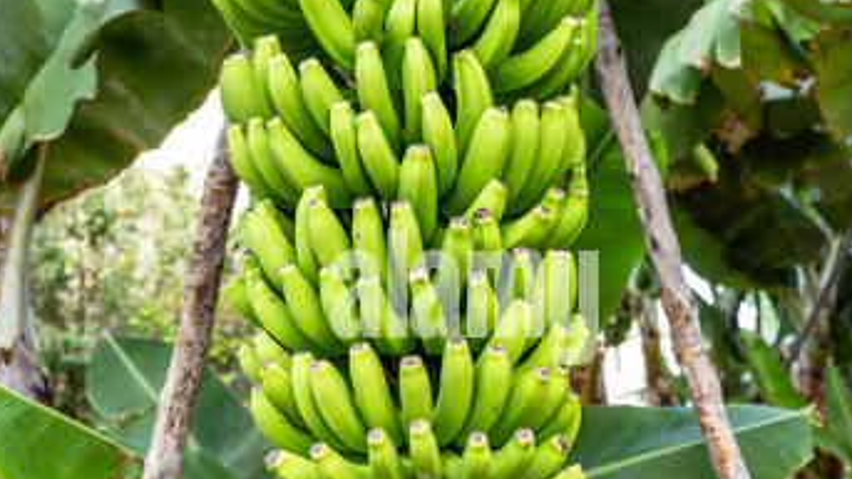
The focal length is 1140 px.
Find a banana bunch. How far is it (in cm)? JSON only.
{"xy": [403, 137], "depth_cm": 125.6}
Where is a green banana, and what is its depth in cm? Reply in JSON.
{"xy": [324, 11], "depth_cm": 123.3}
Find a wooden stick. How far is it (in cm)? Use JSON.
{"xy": [699, 356], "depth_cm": 132.8}
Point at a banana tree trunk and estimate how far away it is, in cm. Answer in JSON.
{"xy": [21, 371], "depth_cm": 219.2}
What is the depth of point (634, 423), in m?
1.734
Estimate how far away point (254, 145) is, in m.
1.254
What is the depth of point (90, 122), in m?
2.391
